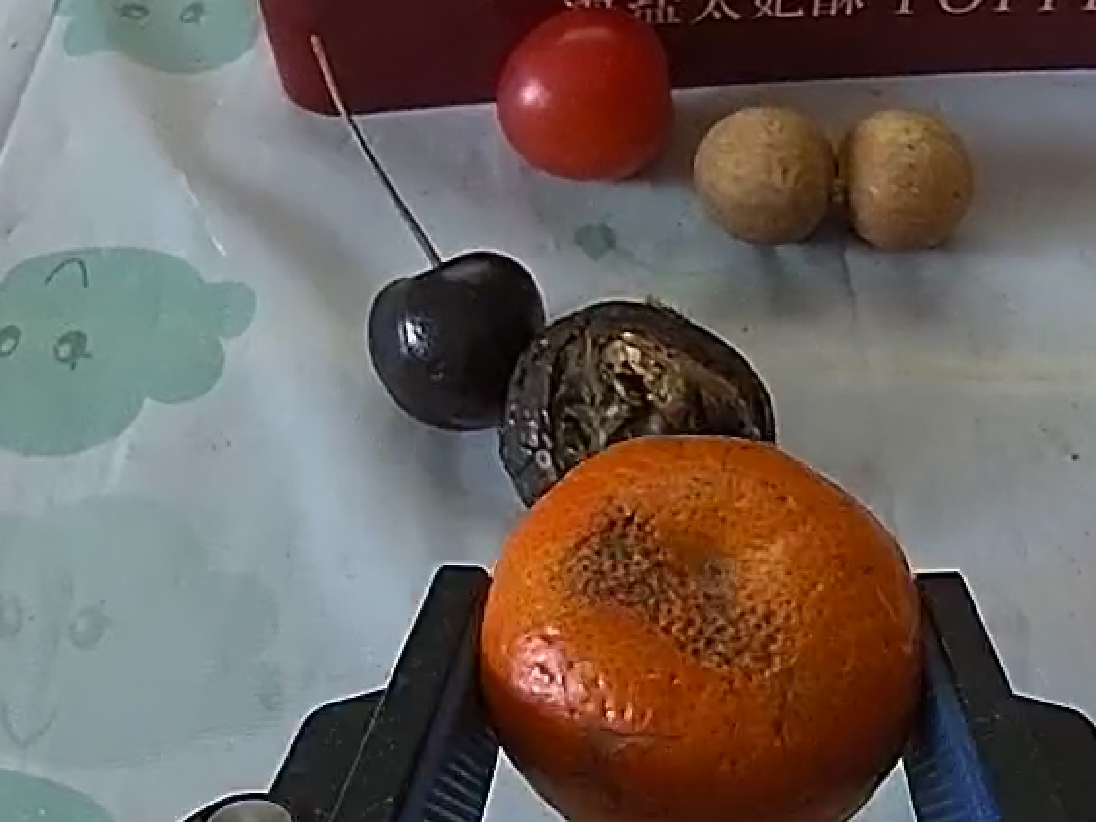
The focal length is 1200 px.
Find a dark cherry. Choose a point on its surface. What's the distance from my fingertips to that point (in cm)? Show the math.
Where the fingertips would meet: pixel (693, 600), depth ≈ 13.1 cm
Dark cherry: pixel (451, 337), depth ≈ 16.9 cm
Ahead = object depth - fingertip depth = 16.9 - 13.1 = 3.8 cm
Right of the fingertips ≈ -3.5 cm
Down from the fingertips ≈ -2.8 cm
Total distance = √(ahead² + right² + down²) = √(3.8² + (-3.5)² + (-2.8)²) = 5.9 cm
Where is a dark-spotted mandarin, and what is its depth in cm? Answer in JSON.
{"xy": [700, 648], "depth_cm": 9.6}
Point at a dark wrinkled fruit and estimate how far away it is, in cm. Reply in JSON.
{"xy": [636, 385], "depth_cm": 15.5}
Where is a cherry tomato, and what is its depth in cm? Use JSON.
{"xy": [583, 94], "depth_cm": 19.8}
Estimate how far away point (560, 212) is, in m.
0.211
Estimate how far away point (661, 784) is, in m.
0.094
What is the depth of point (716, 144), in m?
0.196
